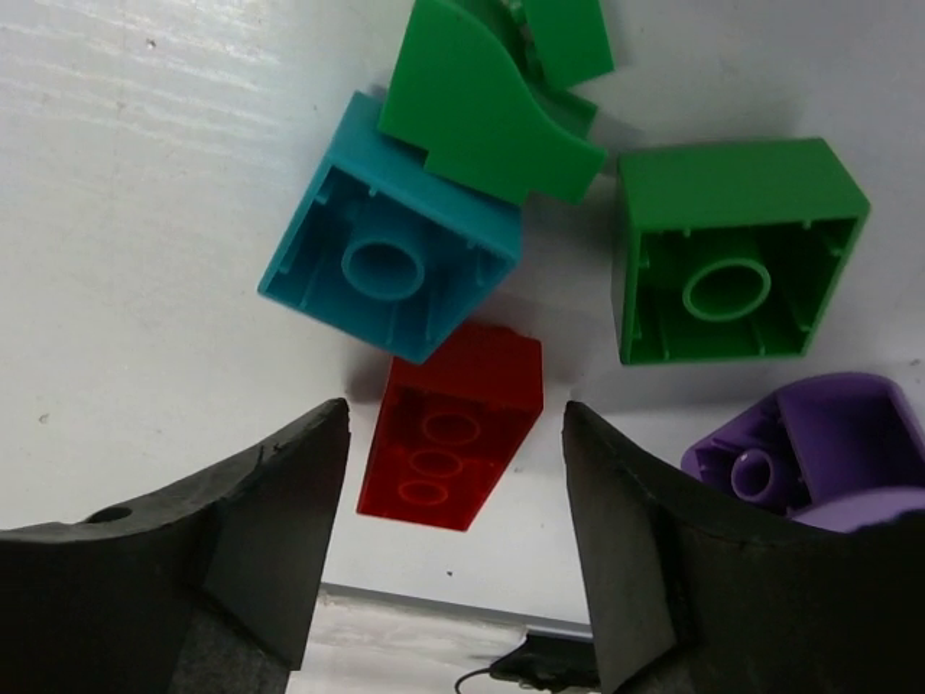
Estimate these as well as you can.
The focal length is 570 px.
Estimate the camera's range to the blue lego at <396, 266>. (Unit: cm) About 9.5 cm.
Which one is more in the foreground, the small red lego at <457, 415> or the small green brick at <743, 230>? The small green brick.
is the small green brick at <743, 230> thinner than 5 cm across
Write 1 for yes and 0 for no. 1
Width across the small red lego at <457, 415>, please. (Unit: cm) About 3.2 cm.
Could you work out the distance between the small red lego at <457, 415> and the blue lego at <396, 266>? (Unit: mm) About 40 mm.
